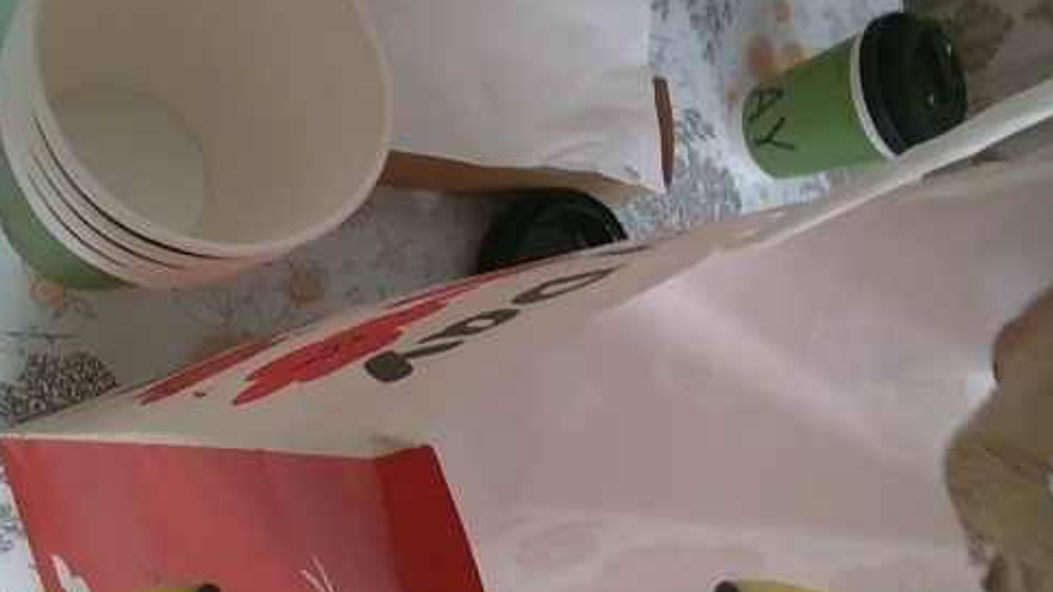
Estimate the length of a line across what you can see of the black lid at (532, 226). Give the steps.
Actual size ≈ 6.6 cm
Edge pixels: (485, 238), (608, 209)
Size in pixels = √((608 − 485)² + (238 − 209)²) = 126 px
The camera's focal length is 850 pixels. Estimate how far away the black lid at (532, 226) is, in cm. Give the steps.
Depth = focal length × actual size / size in pixels = 850 × 6.6 / 126 = 44.5 cm
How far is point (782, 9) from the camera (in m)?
0.620
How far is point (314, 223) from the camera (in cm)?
20.6
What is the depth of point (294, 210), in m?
0.228
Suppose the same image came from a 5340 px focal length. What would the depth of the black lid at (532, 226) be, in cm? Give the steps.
Depth = focal length × actual size / size in pixels = 5340 × 6.6 / 126 = 279.7 cm
